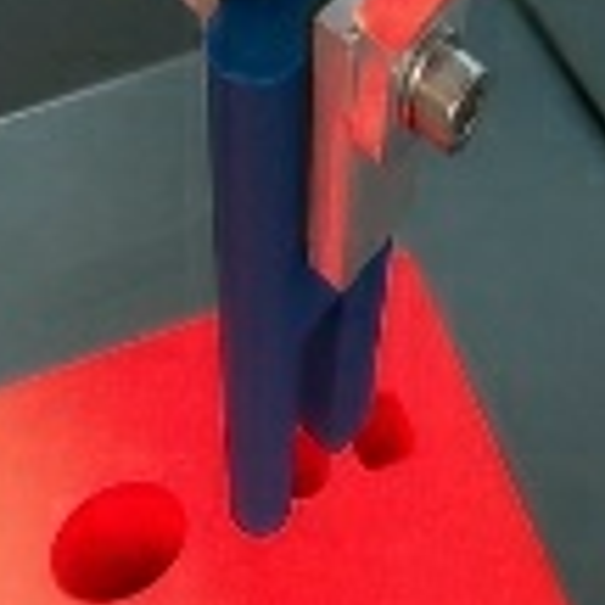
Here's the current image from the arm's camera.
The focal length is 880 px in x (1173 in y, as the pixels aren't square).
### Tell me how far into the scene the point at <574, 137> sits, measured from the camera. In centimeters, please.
39.3 cm

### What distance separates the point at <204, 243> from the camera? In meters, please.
0.353 m

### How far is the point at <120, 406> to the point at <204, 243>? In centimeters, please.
10.7 cm

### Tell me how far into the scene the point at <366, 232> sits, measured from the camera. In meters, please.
0.140 m

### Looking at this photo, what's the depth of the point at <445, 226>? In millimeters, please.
363 mm

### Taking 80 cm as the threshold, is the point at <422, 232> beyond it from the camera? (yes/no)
no

